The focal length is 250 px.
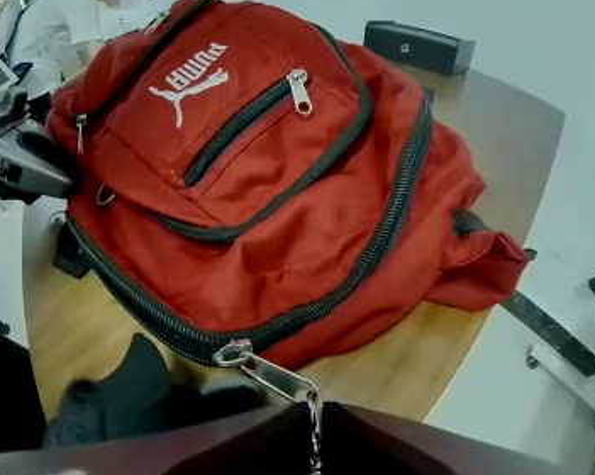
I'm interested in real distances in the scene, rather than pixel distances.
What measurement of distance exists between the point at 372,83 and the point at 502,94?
48.3cm

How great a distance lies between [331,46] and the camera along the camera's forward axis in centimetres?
21.3

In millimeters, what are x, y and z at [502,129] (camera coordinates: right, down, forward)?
(306, -179, 319)

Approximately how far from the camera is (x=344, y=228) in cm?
17.0

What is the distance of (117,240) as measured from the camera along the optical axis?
0.194 meters

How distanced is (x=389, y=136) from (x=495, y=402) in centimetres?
85.2

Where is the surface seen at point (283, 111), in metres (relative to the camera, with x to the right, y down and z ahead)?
(-0.012, -0.104, 0.208)

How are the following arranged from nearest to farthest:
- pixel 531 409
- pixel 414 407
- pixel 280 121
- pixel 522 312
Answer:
pixel 414 407 → pixel 280 121 → pixel 531 409 → pixel 522 312

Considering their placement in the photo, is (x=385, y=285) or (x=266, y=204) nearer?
(x=385, y=285)

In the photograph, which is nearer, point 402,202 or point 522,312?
point 402,202

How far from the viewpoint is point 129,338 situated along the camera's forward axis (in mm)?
157

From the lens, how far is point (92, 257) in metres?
0.156

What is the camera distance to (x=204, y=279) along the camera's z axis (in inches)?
6.32

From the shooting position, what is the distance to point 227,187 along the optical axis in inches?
7.59

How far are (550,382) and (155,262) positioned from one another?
3.609 ft

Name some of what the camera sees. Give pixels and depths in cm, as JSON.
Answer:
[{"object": "black toothed zip track", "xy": [358, 275], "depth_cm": 13.9}]

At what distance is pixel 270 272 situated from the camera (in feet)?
0.521

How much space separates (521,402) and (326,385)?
0.891 m
